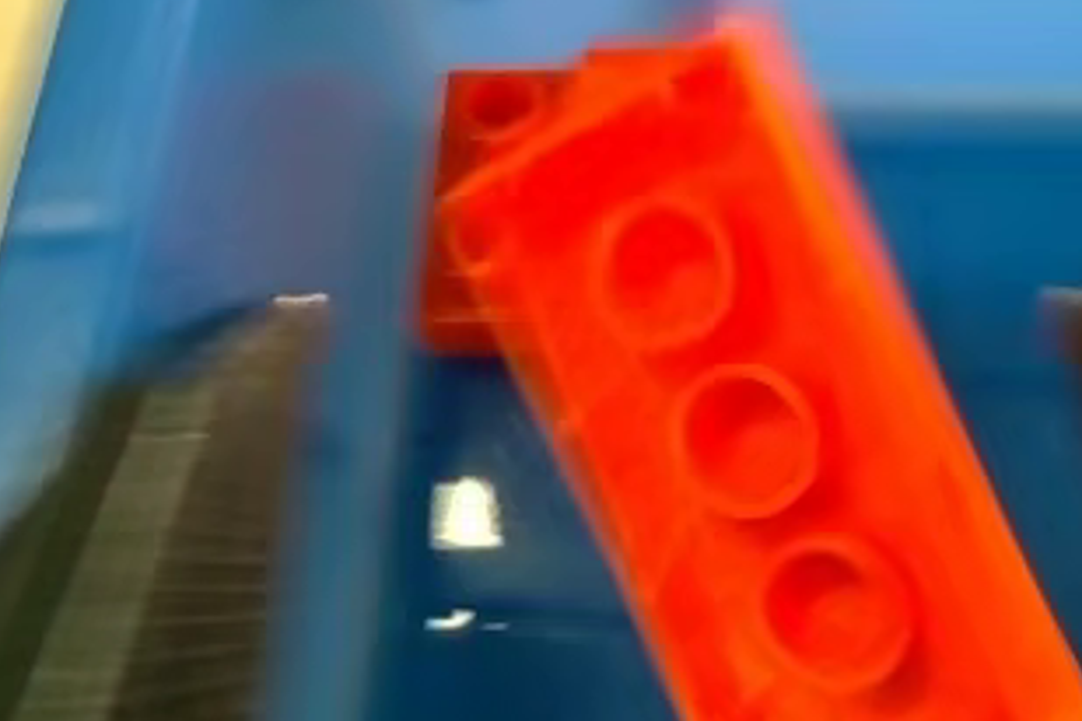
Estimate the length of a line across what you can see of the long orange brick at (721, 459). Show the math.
Physical span: about 3.1 cm
Opposite edges: (591, 522), (932, 358)
Span in pixels = sqrt((932 - 591)^2 + (522 - 358)^2) = 378 px
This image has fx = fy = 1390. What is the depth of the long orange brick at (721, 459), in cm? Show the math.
Depth = focal length * physical span / span in pixels = 1390 * 3.1 / 378 = 11.4 cm
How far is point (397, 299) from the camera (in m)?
0.146
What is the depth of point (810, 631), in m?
0.109
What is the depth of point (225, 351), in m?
0.089
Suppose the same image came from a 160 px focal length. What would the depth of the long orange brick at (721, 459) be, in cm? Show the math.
Depth = focal length * physical span / span in pixels = 160 * 3.1 / 378 = 1.3 cm
